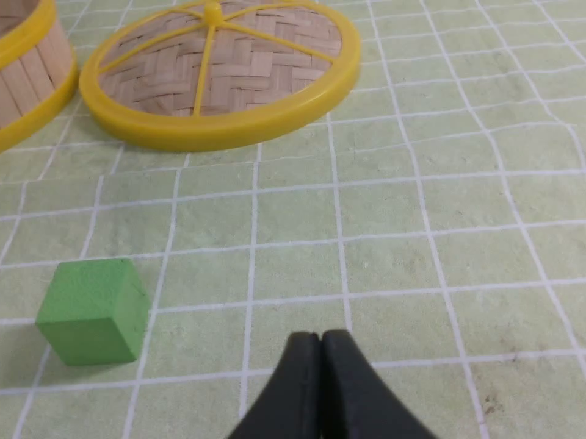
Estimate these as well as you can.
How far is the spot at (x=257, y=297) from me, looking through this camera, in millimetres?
around 274 millimetres
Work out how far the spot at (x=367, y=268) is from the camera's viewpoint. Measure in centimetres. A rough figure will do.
around 28 centimetres
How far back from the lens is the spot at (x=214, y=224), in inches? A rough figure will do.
around 12 inches
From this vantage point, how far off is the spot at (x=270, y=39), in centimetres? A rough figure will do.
around 41 centimetres
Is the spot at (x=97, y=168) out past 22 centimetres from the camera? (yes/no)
yes
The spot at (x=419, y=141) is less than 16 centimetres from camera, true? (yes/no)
no
